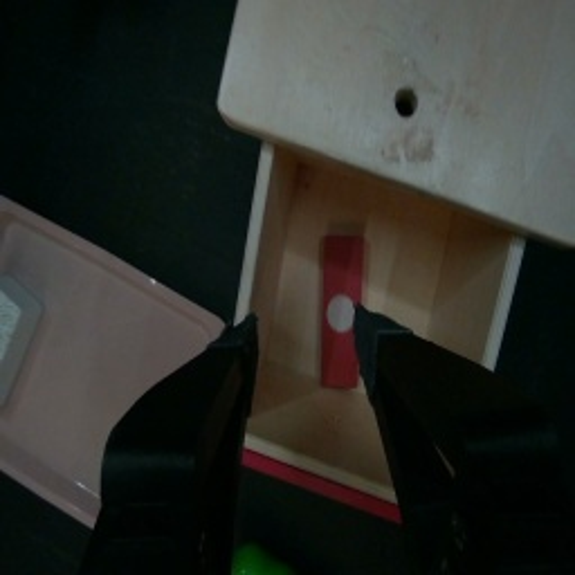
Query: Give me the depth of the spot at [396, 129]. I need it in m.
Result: ~0.139 meters
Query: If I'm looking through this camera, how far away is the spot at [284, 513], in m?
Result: ~0.266 meters
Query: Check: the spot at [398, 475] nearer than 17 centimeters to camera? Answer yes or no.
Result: yes
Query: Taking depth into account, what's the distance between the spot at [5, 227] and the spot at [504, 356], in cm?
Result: ~38.6 centimeters
